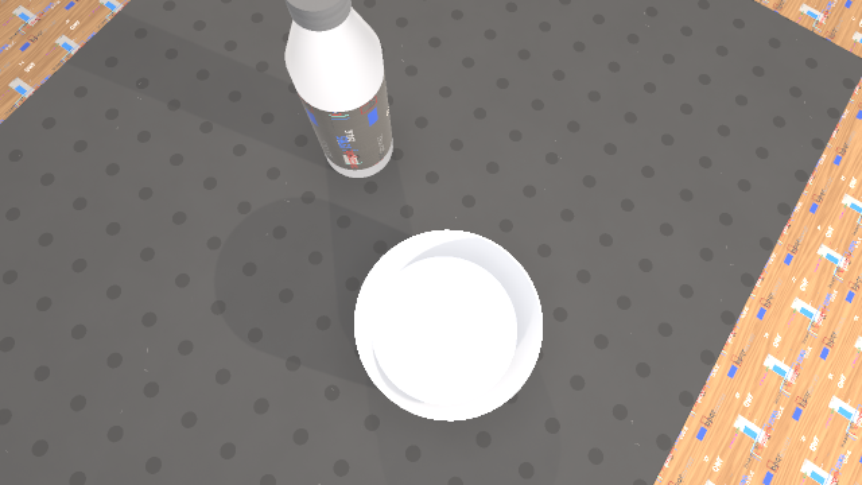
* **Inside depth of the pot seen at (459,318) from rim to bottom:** 5 centimetres
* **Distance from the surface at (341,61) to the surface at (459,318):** 18 centimetres
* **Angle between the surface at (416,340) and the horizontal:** 0°
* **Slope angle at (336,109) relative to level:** 90°
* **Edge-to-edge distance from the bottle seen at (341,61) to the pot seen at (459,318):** 7 centimetres
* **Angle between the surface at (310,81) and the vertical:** 23°
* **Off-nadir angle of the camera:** 15°
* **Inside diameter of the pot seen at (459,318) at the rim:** 11 centimetres
